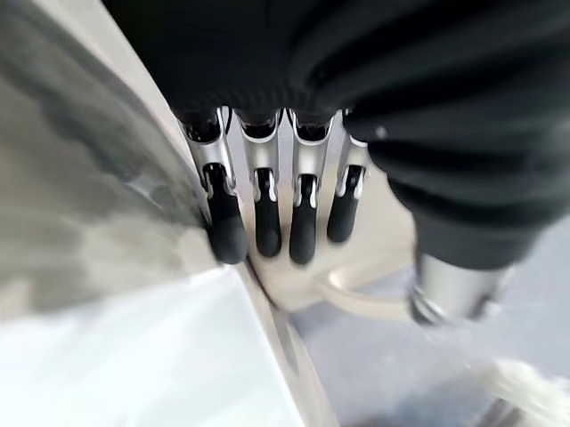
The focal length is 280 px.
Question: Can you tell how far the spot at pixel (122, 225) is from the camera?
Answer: 0.078 m

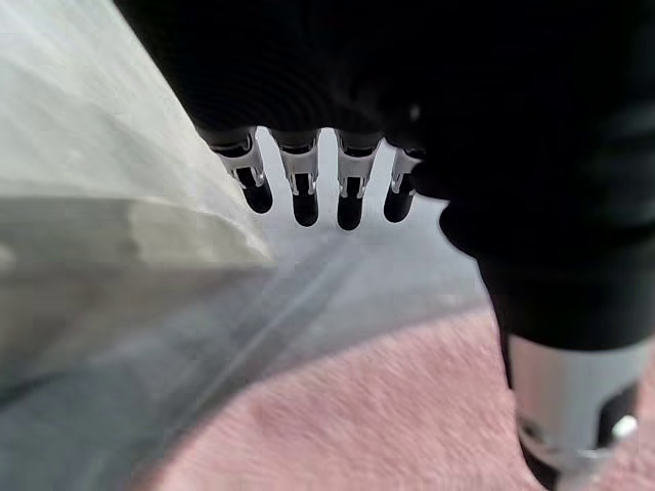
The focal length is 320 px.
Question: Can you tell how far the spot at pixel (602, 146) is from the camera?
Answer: 0.048 m

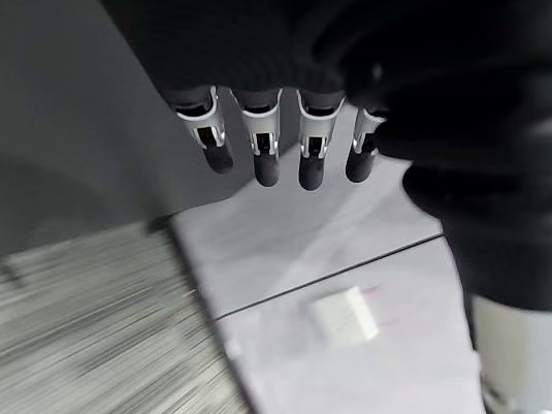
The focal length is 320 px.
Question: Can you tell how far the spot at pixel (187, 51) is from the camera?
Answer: 0.077 m

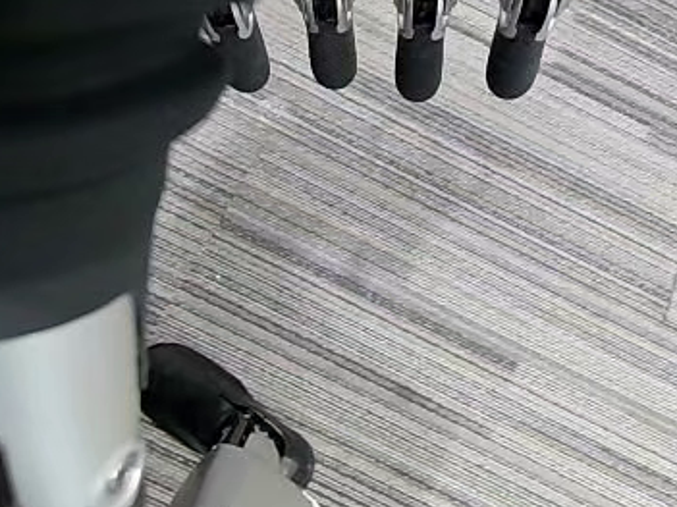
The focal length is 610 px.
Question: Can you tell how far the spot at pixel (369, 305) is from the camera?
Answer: 0.587 m

